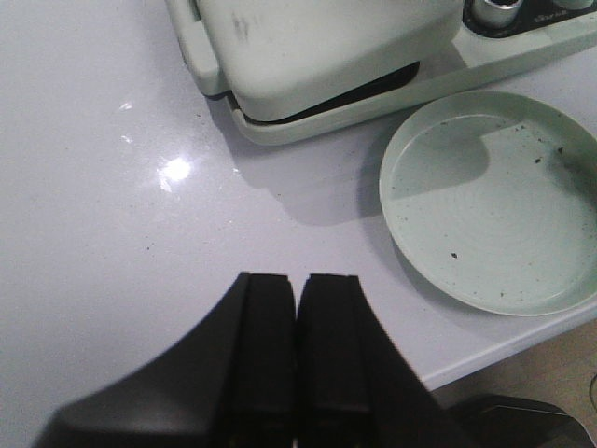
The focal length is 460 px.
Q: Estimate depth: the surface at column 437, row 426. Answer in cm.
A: 6.7 centimetres
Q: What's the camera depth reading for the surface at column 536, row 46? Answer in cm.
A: 35.3 centimetres
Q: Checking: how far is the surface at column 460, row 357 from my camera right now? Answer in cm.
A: 32.1 centimetres
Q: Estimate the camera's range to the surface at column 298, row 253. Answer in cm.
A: 35.1 centimetres
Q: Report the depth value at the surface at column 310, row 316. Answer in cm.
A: 9.2 centimetres
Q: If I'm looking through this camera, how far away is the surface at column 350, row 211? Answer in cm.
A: 36.4 centimetres
